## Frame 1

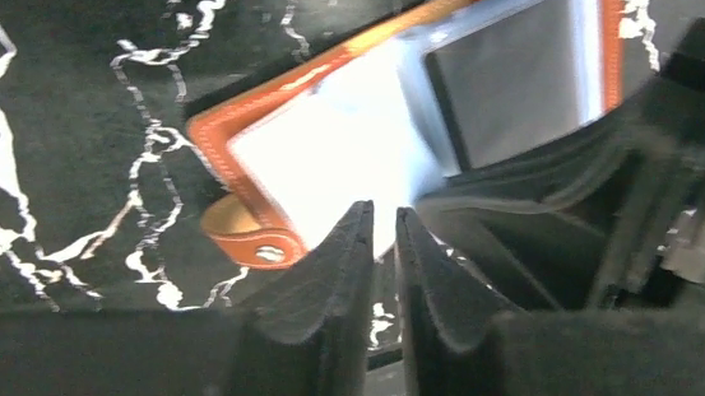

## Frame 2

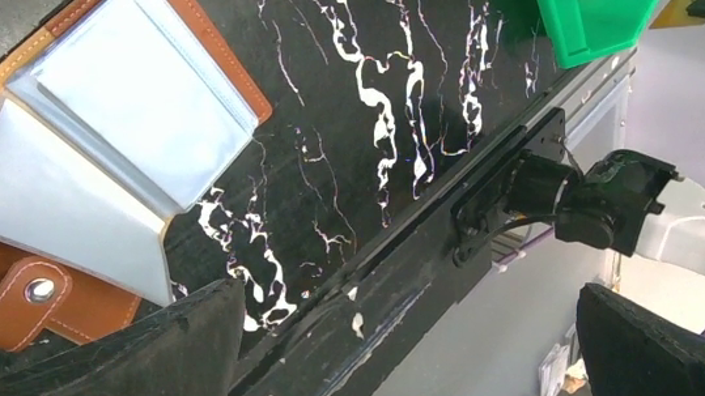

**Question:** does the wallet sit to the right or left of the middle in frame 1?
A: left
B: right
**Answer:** B

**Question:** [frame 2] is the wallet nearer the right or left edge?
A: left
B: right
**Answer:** A

